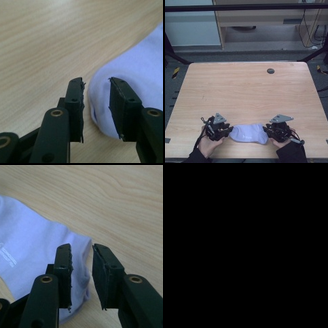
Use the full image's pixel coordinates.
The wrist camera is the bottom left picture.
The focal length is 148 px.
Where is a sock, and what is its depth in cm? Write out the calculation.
Location: (13, 246)
Edges: (9, 290), (46, 219)
Apparent span = √((46 − 9)² + (290 − 219)²) = 80 px
Real span ≈ 9.0 cm
Depth = focal length × real span ÷ apparent span = 148 × 9.0 ÷ 80 = 16.6 cm
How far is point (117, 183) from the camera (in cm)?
20.1
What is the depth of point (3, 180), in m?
0.233
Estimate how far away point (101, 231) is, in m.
0.168
